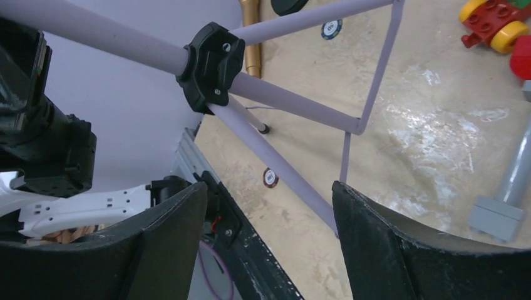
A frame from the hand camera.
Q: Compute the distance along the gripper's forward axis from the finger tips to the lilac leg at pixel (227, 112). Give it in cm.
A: 7.3 cm more.
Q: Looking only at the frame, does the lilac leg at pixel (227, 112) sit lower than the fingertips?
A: No.
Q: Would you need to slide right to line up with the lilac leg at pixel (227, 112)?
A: No.
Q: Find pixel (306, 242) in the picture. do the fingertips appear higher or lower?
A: The fingertips are higher in the picture.
